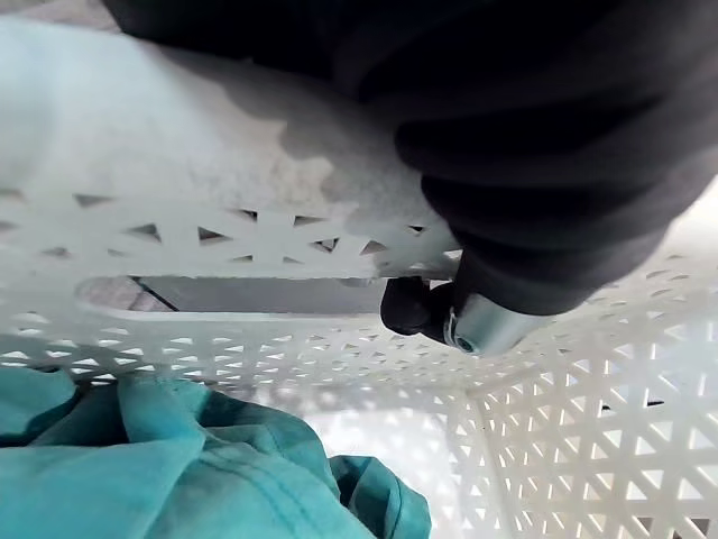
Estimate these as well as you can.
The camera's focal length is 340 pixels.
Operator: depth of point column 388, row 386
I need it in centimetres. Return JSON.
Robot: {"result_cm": 23.8}
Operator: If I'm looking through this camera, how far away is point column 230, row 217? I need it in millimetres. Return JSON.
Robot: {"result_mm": 63}
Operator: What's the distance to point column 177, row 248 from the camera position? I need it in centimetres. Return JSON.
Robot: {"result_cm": 6.8}
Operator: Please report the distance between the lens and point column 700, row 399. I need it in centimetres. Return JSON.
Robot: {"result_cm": 12.5}
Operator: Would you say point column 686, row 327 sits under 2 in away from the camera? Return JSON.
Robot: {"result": false}
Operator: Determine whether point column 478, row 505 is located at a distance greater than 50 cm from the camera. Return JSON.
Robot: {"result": false}
